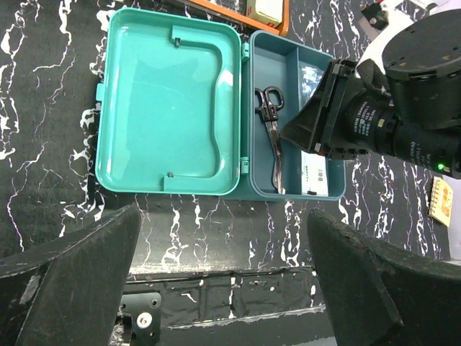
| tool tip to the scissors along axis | 8.9 inches |
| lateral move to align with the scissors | 2.2 inches right |
